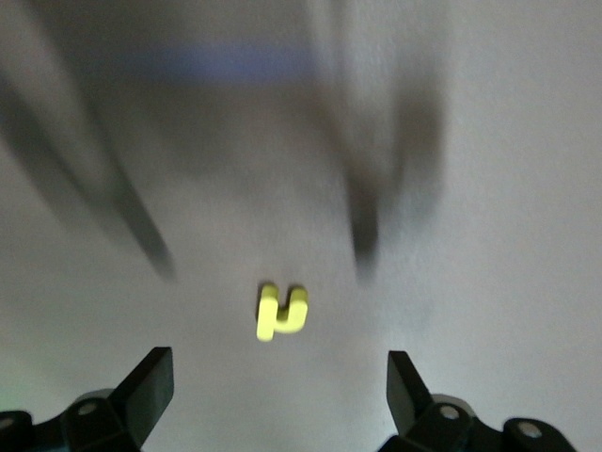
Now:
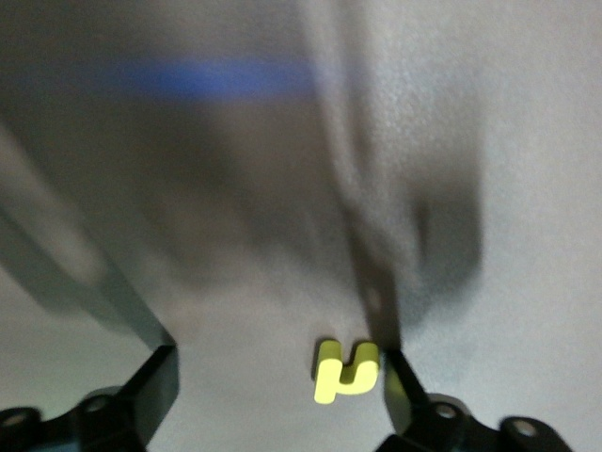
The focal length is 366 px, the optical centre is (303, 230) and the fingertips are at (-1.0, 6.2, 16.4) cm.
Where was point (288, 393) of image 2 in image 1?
[234, 328]
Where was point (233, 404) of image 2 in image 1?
[190, 338]
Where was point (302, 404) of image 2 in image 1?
[246, 340]
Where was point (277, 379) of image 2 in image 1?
[227, 316]
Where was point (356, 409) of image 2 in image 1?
[290, 347]
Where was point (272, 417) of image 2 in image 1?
[221, 352]
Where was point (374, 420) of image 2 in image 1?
[307, 359]
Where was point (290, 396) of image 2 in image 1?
[236, 331]
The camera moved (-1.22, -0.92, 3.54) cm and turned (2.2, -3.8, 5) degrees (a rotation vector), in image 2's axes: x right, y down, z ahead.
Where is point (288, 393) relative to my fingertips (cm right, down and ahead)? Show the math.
Same point in image 1: (234, 328)
Lens distortion: small
Without the rotation = (234, 328) rotated by (-2.2, 3.8, -5) degrees = (268, 347)
Parallax in y = 347 − 393 = -46 px
Pixels from centre = 347 − 230 = 117 px
Depth = (focal length × move down − pixels from centre × move ahead) ÷ parallax = (366 × (-0.92) − 117 × 3.54) ÷ (-46) = (-336.72 − 414.18) ÷ (-46) = -750.9 ÷ (-46) = 16.3 cm
Right of the camera = (x − centre x) × depth ÷ focal length = (288 − 303) × 16.3 ÷ 366 = -0.7 cm
Down from the camera = (y − centre y) × depth ÷ focal length = (393 − 230) × 16.3 ÷ 366 = 7.3 cm
From the fingertips = (right, down, depth) − fingertips = (-0.7, 7.3, 16.3) − (-1.0, 6.2, 16.4) = (0.3, 1.1, -0.1) cm
If I closed now, would that point be between the fingertips? maybe
